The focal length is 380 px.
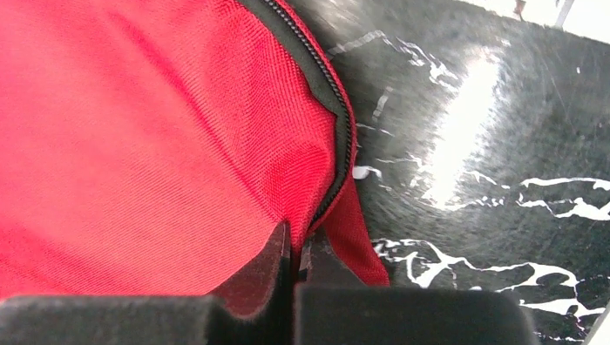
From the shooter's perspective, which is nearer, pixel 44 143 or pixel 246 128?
pixel 246 128

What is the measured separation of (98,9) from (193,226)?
4.02 inches

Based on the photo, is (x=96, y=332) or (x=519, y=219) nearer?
(x=96, y=332)

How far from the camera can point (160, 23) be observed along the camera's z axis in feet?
0.517

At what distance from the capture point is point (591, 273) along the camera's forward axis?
0.166 m

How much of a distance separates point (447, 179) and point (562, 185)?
0.049 meters

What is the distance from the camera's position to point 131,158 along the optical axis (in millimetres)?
177

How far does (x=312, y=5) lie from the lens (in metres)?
0.162

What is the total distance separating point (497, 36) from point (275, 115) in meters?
0.095

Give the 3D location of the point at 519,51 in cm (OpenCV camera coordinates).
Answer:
(8.7, -4.9, 15.0)

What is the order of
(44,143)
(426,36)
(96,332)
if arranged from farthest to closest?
(44,143) → (426,36) → (96,332)

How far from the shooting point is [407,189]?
0.570ft

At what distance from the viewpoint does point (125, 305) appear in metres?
0.034

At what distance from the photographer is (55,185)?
0.188 metres

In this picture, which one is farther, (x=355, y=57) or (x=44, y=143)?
(x=44, y=143)

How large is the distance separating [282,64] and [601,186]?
0.145 meters

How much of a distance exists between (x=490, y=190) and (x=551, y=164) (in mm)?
27

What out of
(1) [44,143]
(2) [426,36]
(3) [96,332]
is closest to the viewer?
(3) [96,332]

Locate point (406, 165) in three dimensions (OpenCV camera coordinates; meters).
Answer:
(0.046, -0.003, 0.171)

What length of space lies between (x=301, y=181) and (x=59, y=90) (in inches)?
4.81

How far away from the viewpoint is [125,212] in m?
0.184

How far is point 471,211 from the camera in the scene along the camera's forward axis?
170mm

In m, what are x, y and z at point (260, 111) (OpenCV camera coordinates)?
(-0.017, -0.024, 0.150)
